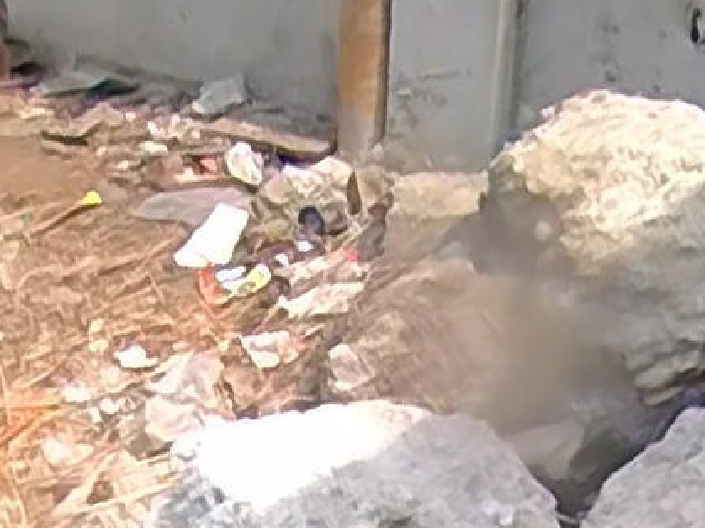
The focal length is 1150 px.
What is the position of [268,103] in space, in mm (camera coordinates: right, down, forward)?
(-139, -263, 1888)

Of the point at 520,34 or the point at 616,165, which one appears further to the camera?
the point at 520,34

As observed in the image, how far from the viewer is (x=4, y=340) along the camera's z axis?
136.0 cm

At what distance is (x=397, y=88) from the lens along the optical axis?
5.434 ft

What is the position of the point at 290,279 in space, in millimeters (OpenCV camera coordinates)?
(-82, 21, 1507)

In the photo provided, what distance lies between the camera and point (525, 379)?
1153 mm

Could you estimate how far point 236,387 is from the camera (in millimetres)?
1288

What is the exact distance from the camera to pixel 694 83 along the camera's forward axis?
149.5cm

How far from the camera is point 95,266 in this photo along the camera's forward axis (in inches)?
59.58

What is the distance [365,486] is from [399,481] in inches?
1.86

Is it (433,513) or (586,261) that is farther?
(586,261)

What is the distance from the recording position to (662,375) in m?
1.110

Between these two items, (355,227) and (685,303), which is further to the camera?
(355,227)

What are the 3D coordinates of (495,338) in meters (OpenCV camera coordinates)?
(0.146, 0.077, 1.198)

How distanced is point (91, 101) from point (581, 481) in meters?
1.245

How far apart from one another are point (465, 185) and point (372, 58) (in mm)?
267

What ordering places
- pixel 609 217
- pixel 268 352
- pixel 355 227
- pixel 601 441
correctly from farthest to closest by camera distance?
pixel 355 227
pixel 268 352
pixel 609 217
pixel 601 441

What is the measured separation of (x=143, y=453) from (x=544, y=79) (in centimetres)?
78.5

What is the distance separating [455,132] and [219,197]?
1.166 ft

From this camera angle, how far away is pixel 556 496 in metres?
1.039

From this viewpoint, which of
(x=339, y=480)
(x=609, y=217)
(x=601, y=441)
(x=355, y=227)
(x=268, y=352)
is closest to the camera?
(x=339, y=480)

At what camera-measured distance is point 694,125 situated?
1.257 meters

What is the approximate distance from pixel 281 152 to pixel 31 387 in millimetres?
630
